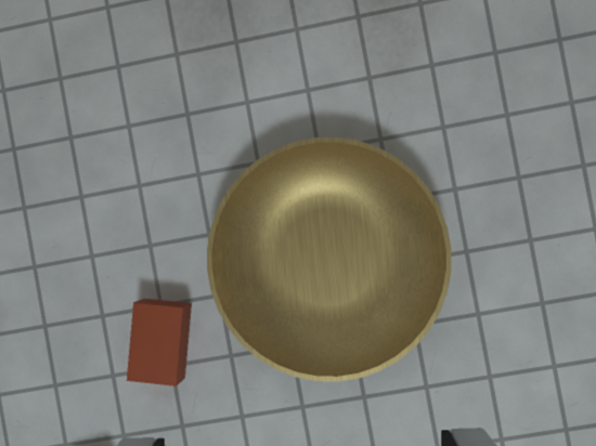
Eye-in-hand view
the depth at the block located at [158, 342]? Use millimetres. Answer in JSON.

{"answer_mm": 329}

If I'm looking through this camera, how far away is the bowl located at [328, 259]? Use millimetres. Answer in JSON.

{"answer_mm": 336}

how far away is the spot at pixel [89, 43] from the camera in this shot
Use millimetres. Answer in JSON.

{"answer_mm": 355}

